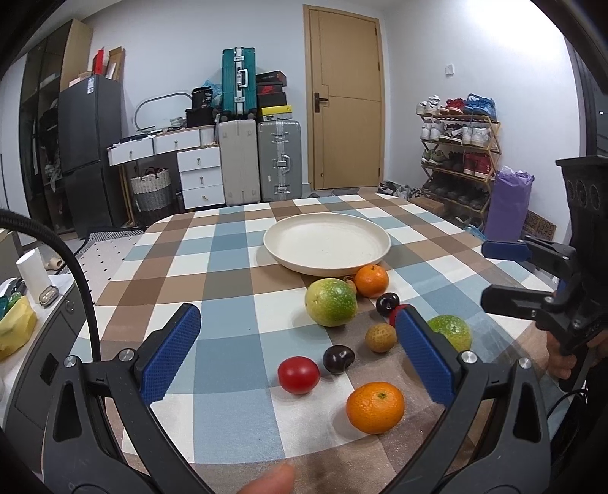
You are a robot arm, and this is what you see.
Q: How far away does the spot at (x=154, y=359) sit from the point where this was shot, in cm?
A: 6.3
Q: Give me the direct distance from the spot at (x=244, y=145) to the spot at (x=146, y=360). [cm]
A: 183.0
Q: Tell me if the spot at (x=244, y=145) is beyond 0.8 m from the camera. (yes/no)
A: Yes.
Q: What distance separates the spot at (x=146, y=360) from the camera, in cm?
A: 6.0
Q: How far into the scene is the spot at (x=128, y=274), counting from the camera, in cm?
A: 30.6
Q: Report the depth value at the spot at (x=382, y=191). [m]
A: 2.308
